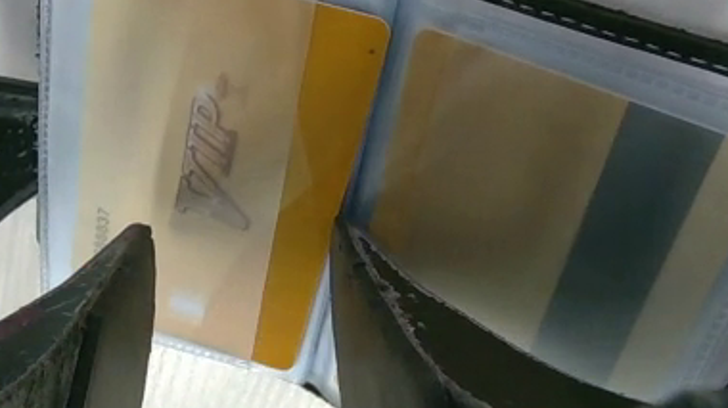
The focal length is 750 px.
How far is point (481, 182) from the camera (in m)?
0.122
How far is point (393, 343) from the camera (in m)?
0.088
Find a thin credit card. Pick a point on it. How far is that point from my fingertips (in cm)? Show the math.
Where the fingertips would meet: at (243, 238), depth ~ 14.9 cm
Thin credit card: at (575, 215), depth ~ 11.5 cm
Forward = object depth - fingertip depth = 11.5 - 14.9 = -3.4 cm
Right of the fingertips ~ 5.2 cm
Down from the fingertips ~ -0.8 cm
Total distance = sqrt(forward**2 + right**2 + down**2) = sqrt((-3.4)**2 + 5.2**2 + (-0.8)**2) = 6.3 cm
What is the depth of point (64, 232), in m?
0.168
